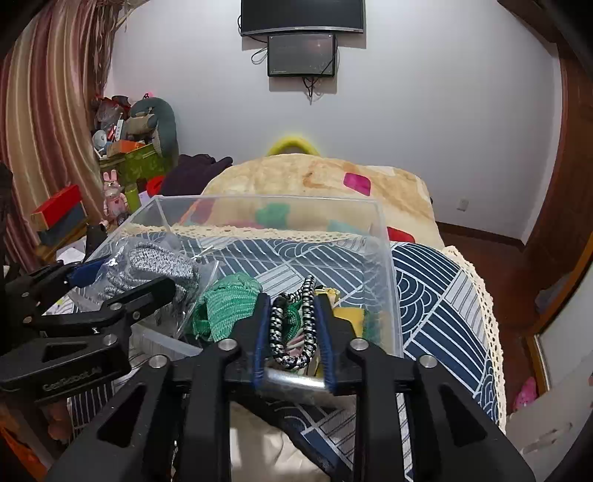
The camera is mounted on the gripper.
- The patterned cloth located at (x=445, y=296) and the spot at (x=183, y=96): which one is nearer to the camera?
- the patterned cloth located at (x=445, y=296)
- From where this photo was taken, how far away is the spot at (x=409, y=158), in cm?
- 126.9 centimetres
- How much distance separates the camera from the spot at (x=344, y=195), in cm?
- 58.8 centimetres
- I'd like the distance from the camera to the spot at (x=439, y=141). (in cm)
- 113.7 centimetres
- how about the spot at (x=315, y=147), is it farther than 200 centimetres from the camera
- no
